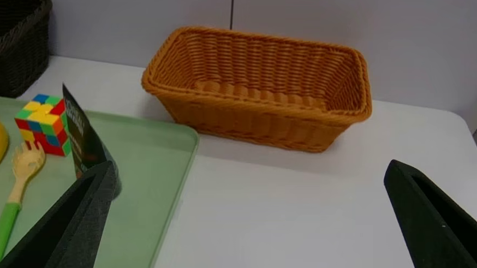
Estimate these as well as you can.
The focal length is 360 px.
Q1. quick one: in the image, would the brown basket near <257, 88> go down or up to get to the green tray near <151, 146>?
A1. Down

Q2. Relative to the brown basket near <257, 88>, tell me if the multicoloured puzzle cube near <42, 120> is right or left in the image.
A2. Left

Q3. The multicoloured puzzle cube near <42, 120> stays where it is. Does the green tray near <151, 146> need to be moved left or right to reach it?
A3. Left

